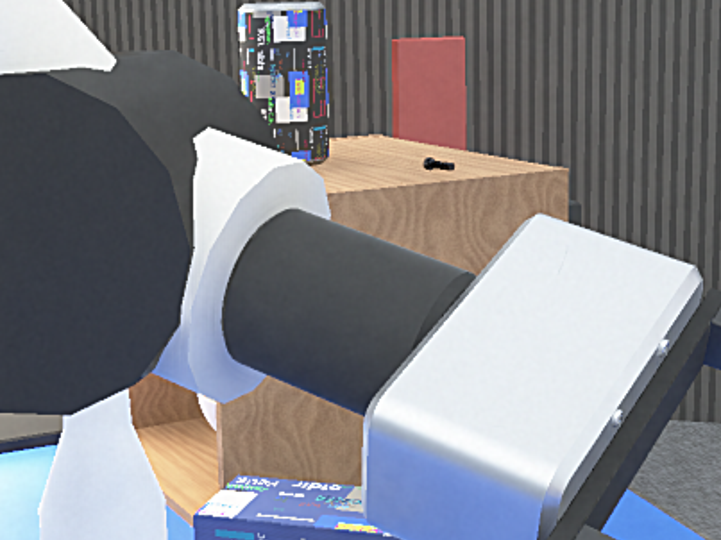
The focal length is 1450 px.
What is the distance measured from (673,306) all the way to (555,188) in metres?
0.63

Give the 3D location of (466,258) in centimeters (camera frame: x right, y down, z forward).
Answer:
(7.4, -0.8, 102.4)

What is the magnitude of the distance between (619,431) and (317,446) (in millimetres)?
600

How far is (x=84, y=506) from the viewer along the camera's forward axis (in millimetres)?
663

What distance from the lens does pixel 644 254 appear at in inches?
17.48

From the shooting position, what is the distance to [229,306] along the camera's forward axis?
17.53 inches

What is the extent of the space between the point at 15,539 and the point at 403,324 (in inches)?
26.17

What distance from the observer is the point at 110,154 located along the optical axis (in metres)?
0.43

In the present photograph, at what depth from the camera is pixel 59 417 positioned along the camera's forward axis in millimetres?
1248

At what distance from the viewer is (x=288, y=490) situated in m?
0.90

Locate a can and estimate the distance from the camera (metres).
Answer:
[288, 74], 1.077 metres

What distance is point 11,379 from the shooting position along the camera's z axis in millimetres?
451

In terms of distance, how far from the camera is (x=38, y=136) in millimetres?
433

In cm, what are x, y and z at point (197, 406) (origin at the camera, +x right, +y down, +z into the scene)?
(-14.0, 11.8, 124.5)

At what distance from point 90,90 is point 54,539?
0.996ft
